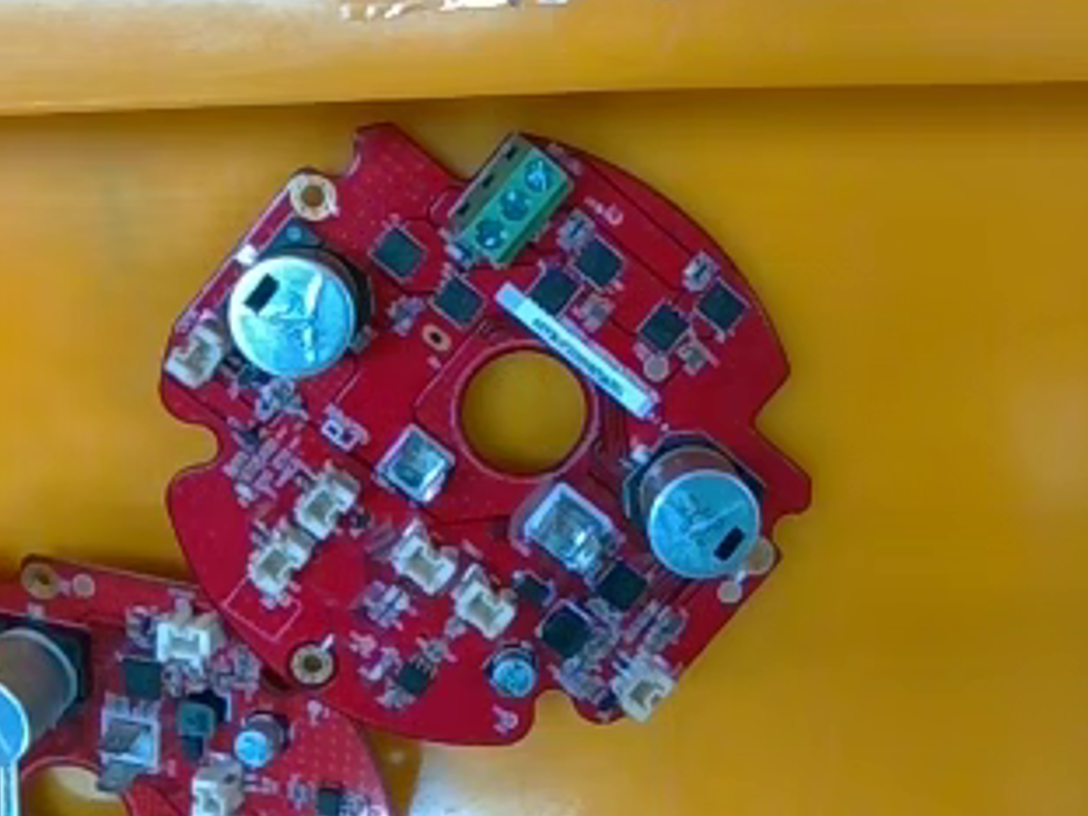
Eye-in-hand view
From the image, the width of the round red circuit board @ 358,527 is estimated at 9.1 cm.
